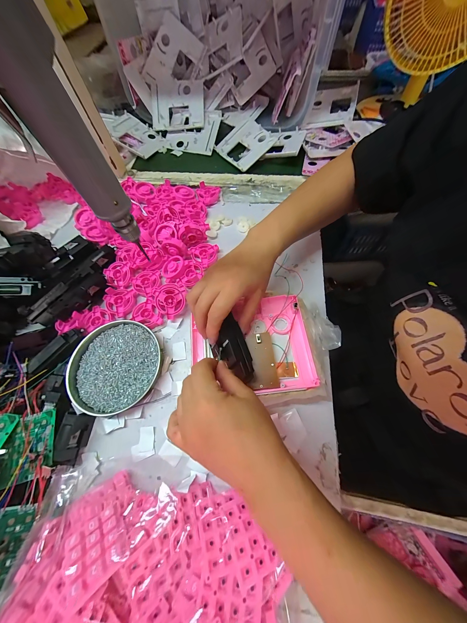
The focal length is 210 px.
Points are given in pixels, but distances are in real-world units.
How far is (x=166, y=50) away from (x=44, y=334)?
741mm

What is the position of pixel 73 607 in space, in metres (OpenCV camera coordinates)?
(-0.127, 0.235, 0.166)

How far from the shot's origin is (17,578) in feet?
0.632

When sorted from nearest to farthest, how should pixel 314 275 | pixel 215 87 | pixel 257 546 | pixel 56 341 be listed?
pixel 257 546 < pixel 56 341 < pixel 314 275 < pixel 215 87

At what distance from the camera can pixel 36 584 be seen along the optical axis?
190 mm

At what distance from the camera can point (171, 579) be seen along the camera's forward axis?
0.197 metres

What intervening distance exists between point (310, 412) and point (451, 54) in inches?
28.61

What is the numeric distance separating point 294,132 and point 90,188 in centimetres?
57.1

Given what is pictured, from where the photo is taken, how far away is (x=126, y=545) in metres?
0.195

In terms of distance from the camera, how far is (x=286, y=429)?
11.08 inches

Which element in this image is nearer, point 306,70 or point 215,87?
point 306,70

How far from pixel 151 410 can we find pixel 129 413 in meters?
0.030

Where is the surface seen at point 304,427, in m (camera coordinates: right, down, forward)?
(0.096, 0.157, 0.283)

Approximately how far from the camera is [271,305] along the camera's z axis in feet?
1.045

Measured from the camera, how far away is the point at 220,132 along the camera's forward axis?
1.832 feet

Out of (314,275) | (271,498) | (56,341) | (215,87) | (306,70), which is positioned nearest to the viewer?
(271,498)

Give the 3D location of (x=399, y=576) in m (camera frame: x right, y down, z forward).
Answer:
(0.117, 0.187, 0.147)

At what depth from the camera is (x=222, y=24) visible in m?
0.503

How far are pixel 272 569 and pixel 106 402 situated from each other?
0.264 meters

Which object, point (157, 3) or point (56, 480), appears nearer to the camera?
point (56, 480)

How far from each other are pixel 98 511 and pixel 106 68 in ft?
3.666

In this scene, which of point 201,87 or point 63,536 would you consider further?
point 201,87

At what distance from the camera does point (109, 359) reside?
321mm
